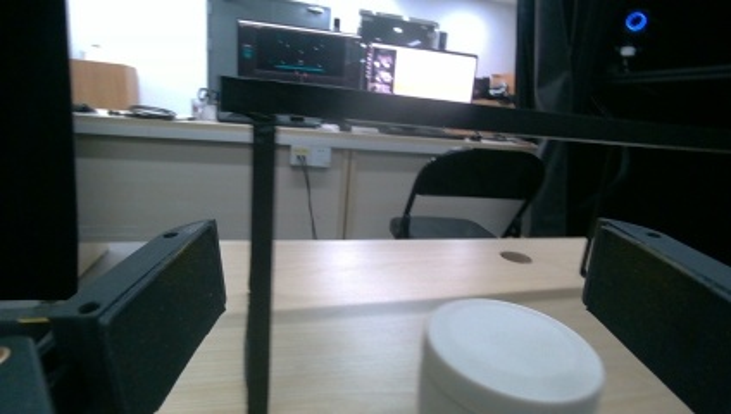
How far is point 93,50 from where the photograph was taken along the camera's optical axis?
3162 mm

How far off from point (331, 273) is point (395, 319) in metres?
0.123

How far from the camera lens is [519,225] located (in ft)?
4.461

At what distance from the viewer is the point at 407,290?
45.7 centimetres

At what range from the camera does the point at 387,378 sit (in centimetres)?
30.4

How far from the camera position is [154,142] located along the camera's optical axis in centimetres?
139.4

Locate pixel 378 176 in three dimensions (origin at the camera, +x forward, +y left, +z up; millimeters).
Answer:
(1703, -67, 136)

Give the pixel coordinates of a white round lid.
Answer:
(514,356)

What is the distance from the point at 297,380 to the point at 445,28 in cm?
388.6

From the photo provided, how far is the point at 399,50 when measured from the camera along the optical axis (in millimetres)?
1816

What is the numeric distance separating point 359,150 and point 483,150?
25.51 inches

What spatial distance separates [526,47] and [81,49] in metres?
3.500

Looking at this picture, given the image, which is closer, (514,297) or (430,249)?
(514,297)

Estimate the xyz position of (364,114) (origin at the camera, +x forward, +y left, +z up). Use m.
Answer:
(0.245, -0.001, 0.060)

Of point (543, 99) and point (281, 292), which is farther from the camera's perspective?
point (543, 99)

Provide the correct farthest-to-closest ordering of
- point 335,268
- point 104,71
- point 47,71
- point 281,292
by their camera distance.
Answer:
1. point 104,71
2. point 47,71
3. point 335,268
4. point 281,292

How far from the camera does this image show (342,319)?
1.254ft

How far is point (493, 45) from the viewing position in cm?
377.6
